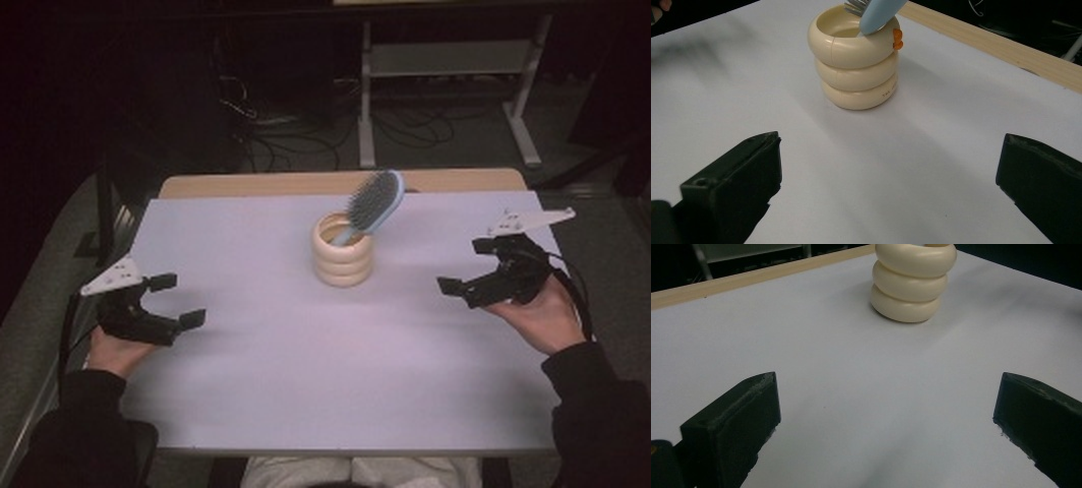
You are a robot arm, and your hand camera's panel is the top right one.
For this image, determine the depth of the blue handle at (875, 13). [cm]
~18.2 cm
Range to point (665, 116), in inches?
~12.1 in
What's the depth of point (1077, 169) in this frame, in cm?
~6.1 cm
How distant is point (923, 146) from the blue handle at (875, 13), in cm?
~14.5 cm
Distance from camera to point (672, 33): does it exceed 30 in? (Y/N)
N
